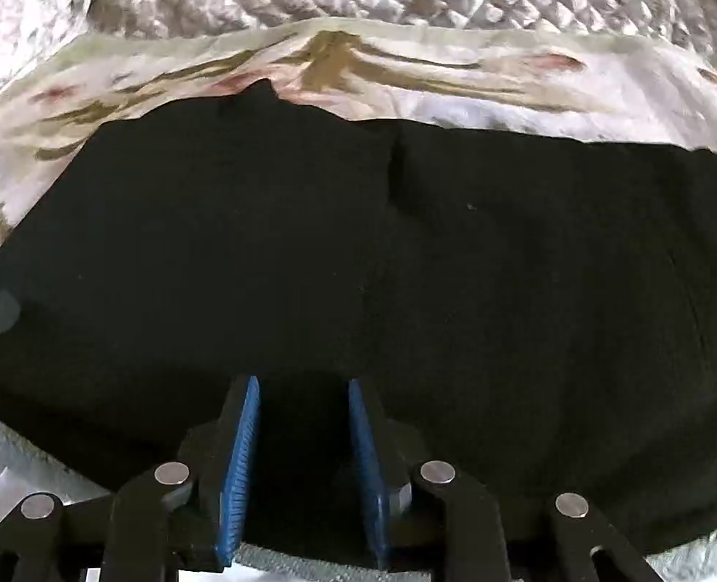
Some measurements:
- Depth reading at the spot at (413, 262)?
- 15.4cm
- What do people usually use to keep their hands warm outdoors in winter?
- Gloves or mittens
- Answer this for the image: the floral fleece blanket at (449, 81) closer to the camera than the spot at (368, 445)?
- no
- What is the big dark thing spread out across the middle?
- It is a large piece of black fabric, possibly a garment, laid out fairly flat.
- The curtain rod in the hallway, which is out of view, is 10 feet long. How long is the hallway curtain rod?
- The hallway curtain rod is 10 feet long.
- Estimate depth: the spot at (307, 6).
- 44.7cm
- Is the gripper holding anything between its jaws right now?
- It doesn't appear to be holding anything.
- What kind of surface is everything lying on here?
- Things are lying on soft, pale fabric layers, including a floral cloth and a shiny quilted cover.
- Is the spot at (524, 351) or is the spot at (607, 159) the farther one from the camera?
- the spot at (607, 159)
